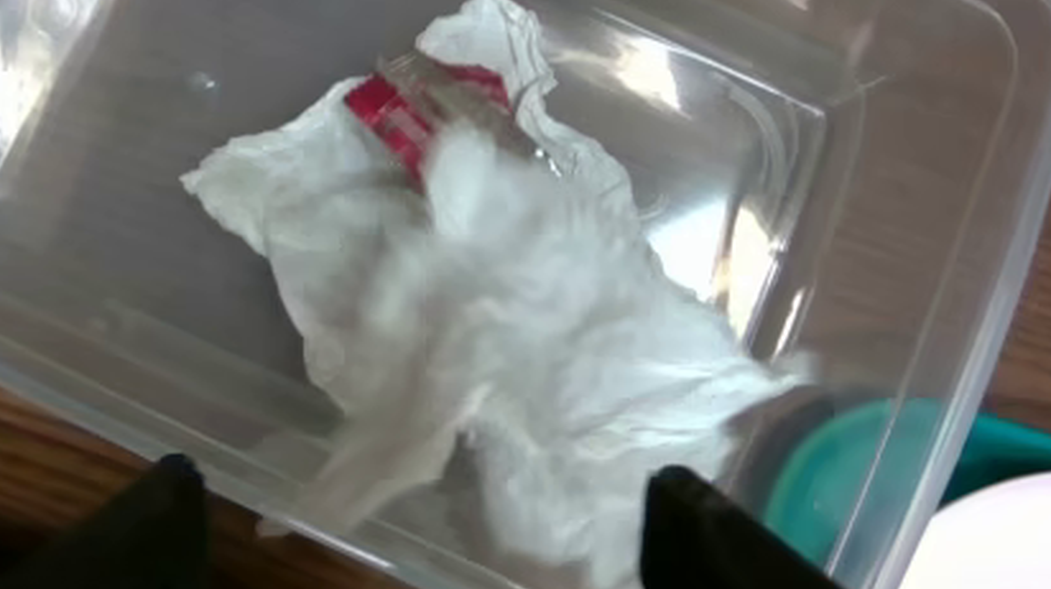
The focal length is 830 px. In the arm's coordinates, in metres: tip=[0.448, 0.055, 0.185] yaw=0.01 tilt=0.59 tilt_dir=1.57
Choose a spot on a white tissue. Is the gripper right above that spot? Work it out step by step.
White tissue: pixel (508, 335)
Going straight down, the gripper lands at: (420, 389)
Gap right in the picture ≈ 0.027 m
Gap up in the picture ≈ 0.017 m
Picture right, in the arm's axes = (cos(yaw), sin(yaw)) = (cos(0.01), sin(0.01)) = (1.000, 0.010)
Picture up, in the arm's axes = (-sin(yaw), cos(yaw)) = (-0.010, 1.000)
Move = gap right × picture right + gap up × picture up = 0.027 × (1.000, 0.010) + 0.017 × (-0.010, 1.000) = (0.027, 0.017) m
New position = tip + move = (0.448, 0.055) + (0.027, 0.017) = (0.475, 0.072) m
Distance to move = √(0.027² + 0.017²) = 0.032 m
Lined up (within 0.02 m)? 0.032 ≥ 0.02, so no
